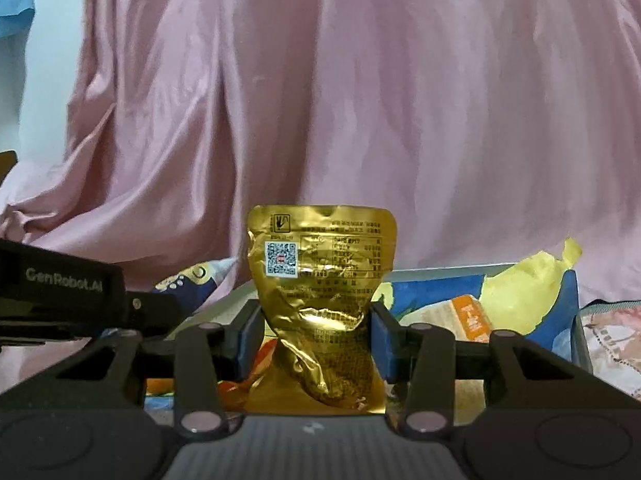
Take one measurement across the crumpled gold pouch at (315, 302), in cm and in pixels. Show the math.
Physical size ≈ 6.6 cm
Edges: (308, 395), (323, 205)
Apparent size = √((323 − 308)² + (395 − 205)²) = 191 px
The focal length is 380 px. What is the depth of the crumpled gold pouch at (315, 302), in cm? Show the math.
Distance from the camera = focal length × physical size ÷ apparent size = 380 × 6.6 ÷ 191 = 13.1 cm
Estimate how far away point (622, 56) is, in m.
0.342
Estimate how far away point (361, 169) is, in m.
0.502
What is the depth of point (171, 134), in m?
0.504
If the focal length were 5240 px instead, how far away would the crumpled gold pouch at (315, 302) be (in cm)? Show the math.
Distance from the camera = focal length × physical size ÷ apparent size = 5240 × 6.6 ÷ 191 = 181.1 cm
